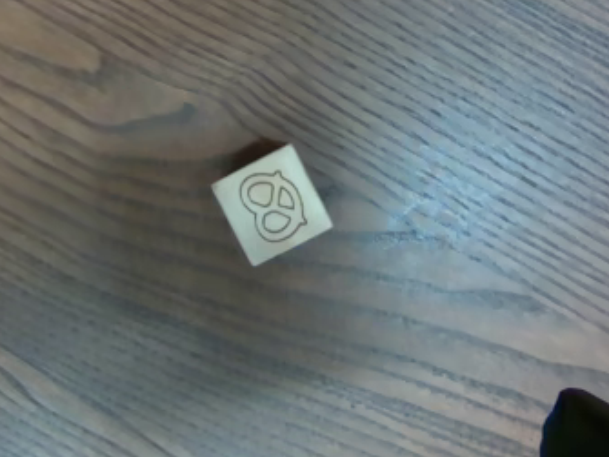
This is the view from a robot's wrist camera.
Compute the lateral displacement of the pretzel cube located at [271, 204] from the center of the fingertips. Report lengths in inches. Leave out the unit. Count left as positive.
-0.6
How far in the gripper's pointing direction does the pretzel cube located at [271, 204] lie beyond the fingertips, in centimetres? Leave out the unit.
10.2
